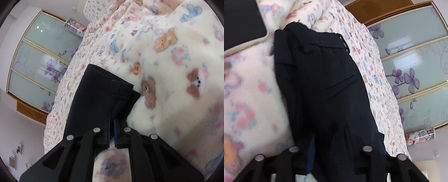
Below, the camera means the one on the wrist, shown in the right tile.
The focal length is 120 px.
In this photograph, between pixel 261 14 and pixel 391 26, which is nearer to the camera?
pixel 261 14

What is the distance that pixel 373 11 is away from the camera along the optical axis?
204.7cm

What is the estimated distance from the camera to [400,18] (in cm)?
167.8

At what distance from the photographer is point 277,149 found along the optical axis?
0.076 m

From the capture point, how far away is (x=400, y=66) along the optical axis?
1.920m

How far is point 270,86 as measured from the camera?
89 mm

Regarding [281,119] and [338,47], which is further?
[338,47]

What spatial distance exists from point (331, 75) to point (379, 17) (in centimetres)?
235.2

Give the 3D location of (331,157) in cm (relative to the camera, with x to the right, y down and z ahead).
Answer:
(-0.4, 6.7, 10.3)

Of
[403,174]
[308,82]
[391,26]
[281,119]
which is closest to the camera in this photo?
[403,174]

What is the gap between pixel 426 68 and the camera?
5.497ft

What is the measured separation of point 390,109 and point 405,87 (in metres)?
1.316

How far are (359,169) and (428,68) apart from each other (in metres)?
2.415

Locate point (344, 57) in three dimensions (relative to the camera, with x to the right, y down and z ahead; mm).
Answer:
(14, -59, 201)

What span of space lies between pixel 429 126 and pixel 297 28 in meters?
2.772

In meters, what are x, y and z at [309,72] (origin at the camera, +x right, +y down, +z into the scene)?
(-0.026, -0.019, 0.115)

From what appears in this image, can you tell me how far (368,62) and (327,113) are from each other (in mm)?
483

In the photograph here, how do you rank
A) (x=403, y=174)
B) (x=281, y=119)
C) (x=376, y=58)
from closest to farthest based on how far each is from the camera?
(x=403, y=174) → (x=281, y=119) → (x=376, y=58)

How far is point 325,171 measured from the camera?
4.01 inches

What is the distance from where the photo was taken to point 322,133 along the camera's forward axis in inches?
4.32

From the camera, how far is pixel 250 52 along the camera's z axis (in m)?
0.077

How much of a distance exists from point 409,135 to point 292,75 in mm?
2454

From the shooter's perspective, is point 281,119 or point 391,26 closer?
point 281,119
